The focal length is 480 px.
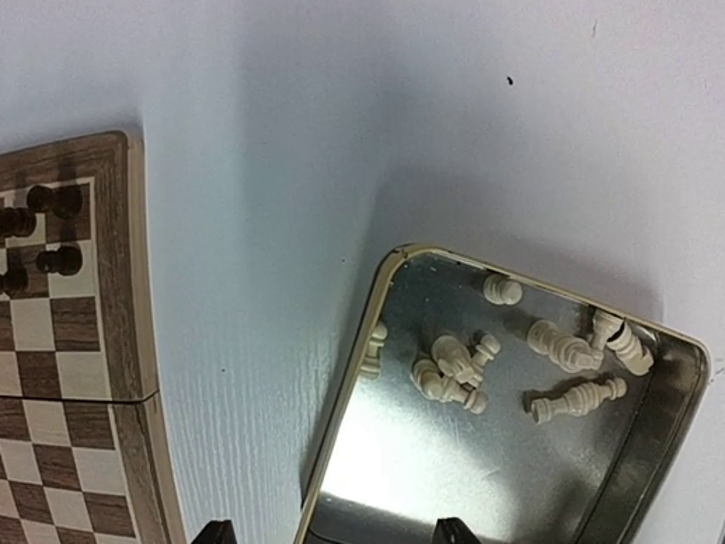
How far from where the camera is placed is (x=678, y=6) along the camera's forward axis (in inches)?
9.73

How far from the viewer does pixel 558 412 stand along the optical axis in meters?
0.246

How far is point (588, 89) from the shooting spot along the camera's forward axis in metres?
0.250

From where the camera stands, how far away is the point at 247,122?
0.246 m

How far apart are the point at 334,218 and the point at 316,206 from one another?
11mm

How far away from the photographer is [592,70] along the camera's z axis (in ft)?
0.817

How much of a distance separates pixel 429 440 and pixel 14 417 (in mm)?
249

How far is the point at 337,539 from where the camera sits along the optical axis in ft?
0.847

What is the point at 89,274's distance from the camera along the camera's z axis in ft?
0.735

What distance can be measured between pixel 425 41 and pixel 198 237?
0.542 ft

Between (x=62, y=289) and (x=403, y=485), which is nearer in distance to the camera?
(x=62, y=289)

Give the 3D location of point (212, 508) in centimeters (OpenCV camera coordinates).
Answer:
(-9.1, 14.4, 25.9)

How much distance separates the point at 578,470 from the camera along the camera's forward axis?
0.261 m

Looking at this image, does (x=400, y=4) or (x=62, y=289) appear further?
(x=400, y=4)

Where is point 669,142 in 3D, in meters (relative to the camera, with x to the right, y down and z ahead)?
(0.191, -0.083, 0.253)

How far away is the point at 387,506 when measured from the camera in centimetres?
26.1

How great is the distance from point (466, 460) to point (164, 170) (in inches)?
9.31

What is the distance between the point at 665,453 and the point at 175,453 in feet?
0.923

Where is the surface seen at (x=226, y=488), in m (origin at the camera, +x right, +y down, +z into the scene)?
(-0.080, 0.129, 0.259)

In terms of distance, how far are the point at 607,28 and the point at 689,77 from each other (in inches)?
2.60

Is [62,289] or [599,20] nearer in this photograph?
[62,289]
